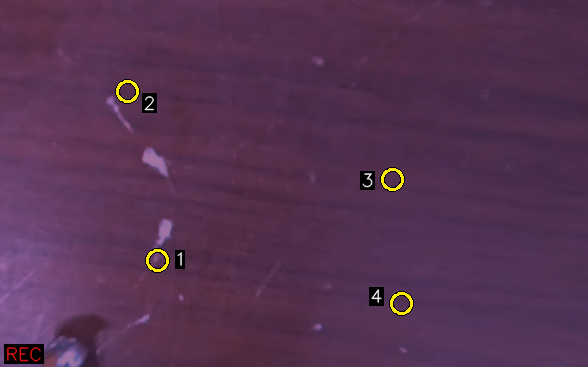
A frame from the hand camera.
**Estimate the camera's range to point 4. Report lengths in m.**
Roughly 0.106 metres

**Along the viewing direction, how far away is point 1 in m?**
Roughly 0.090 metres

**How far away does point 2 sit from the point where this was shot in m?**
Roughly 0.082 metres

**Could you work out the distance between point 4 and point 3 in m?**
Roughly 0.025 metres

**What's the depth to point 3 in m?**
Roughly 0.100 metres

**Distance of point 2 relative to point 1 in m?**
Roughly 0.031 metres

